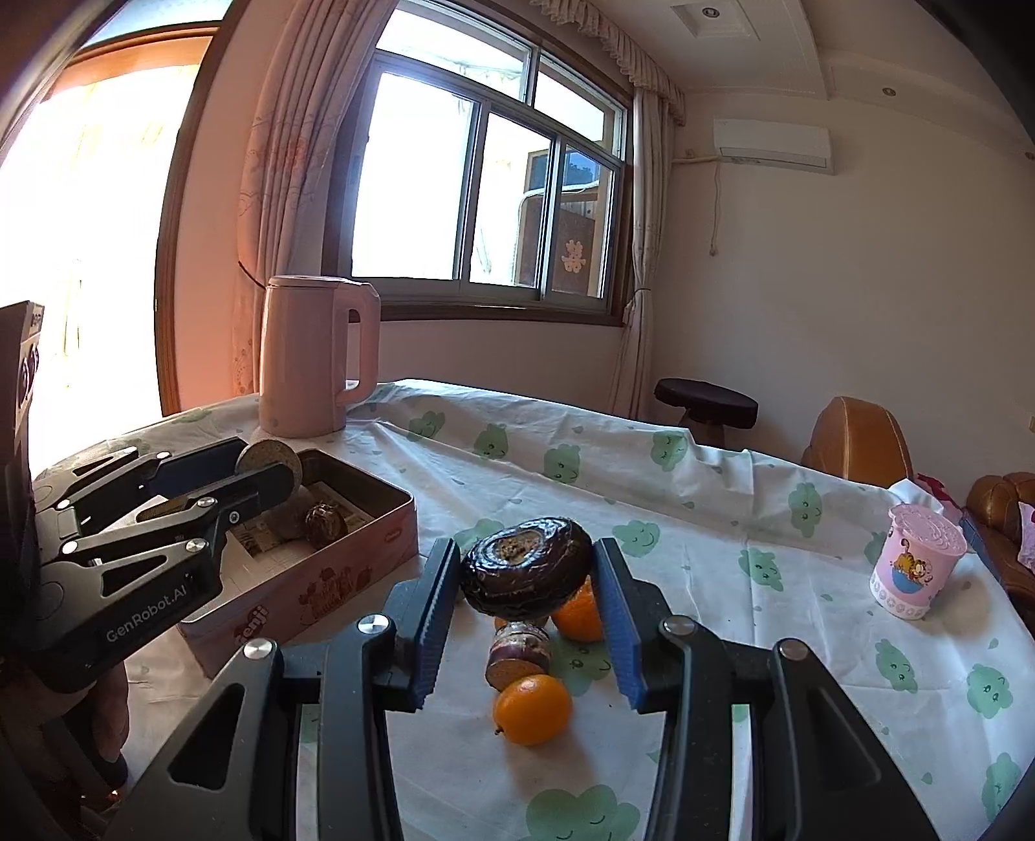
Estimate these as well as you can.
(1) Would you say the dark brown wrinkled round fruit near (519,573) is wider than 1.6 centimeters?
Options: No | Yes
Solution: Yes
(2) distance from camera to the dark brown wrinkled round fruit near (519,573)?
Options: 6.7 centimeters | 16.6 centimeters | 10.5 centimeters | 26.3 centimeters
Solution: 10.5 centimeters
